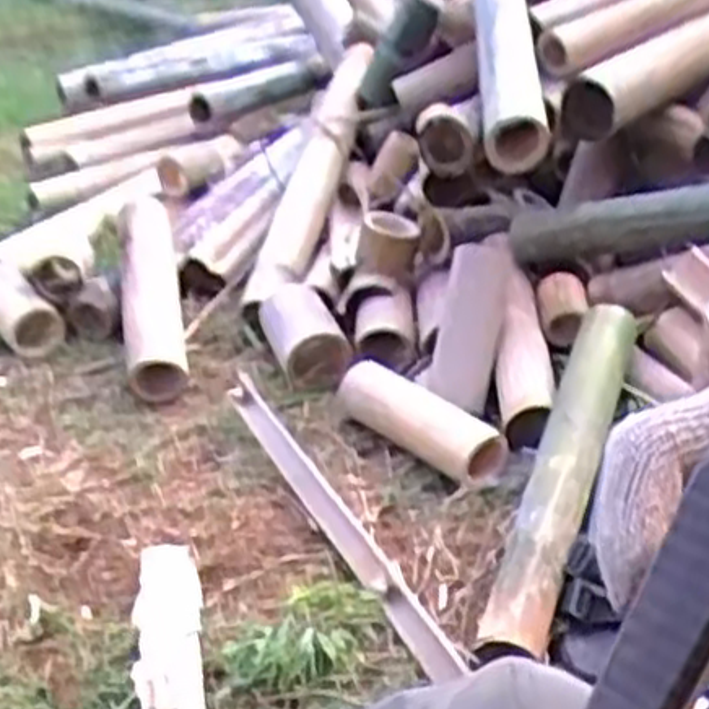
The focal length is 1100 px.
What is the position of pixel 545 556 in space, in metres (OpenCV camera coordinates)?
(0.163, 0.173, 0.925)

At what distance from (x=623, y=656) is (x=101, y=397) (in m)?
1.11

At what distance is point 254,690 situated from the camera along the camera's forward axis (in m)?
0.91

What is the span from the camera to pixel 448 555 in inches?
39.95

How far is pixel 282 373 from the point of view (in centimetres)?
128.2

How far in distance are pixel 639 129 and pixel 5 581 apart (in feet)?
2.80

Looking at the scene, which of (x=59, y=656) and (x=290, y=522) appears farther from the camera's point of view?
(x=290, y=522)

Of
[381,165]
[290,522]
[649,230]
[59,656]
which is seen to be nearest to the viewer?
[59,656]

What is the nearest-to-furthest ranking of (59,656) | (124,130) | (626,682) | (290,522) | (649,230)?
(626,682) < (59,656) < (290,522) < (649,230) < (124,130)

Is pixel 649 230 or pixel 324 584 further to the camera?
pixel 649 230

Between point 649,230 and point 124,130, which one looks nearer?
point 649,230

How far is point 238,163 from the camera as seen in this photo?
2.02 metres

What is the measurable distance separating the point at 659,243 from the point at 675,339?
143mm

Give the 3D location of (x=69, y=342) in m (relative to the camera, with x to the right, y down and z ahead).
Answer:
(-0.375, -0.015, 1.472)

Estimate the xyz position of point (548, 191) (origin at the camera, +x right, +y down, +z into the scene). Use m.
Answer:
(0.268, -0.225, 1.510)

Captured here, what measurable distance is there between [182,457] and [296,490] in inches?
6.68

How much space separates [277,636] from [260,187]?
3.421 feet

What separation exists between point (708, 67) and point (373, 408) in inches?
24.25

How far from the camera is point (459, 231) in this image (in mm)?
1412

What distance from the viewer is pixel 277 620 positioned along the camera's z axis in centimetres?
95.1

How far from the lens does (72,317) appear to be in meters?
1.50

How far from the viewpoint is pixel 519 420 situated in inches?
43.82

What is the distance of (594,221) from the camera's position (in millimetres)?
1276
